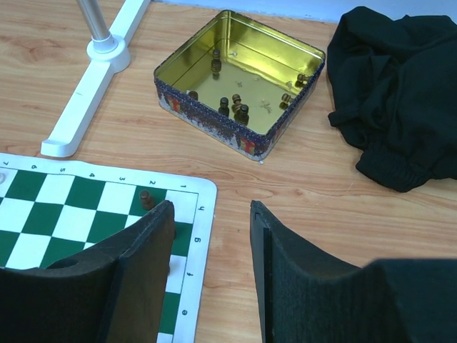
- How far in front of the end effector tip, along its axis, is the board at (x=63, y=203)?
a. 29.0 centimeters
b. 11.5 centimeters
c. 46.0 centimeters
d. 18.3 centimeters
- b. 11.5 centimeters
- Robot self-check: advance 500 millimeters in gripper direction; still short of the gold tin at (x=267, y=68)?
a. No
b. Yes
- a. No
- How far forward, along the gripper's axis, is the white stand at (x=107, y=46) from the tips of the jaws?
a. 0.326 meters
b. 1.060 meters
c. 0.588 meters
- a. 0.326 meters
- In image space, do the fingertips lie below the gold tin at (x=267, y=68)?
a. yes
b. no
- a. yes
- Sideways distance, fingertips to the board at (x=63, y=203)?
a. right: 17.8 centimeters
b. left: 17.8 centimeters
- b. left: 17.8 centimeters
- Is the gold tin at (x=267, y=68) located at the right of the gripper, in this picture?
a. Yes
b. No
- a. Yes
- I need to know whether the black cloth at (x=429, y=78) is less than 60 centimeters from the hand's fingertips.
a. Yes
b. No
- a. Yes
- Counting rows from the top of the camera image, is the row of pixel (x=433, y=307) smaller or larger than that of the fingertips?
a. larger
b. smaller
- a. larger
